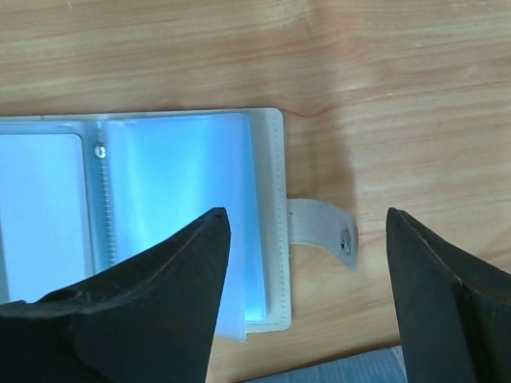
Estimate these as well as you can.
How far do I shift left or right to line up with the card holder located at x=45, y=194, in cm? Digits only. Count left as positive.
10.5
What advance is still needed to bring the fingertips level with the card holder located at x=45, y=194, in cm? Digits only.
2.2
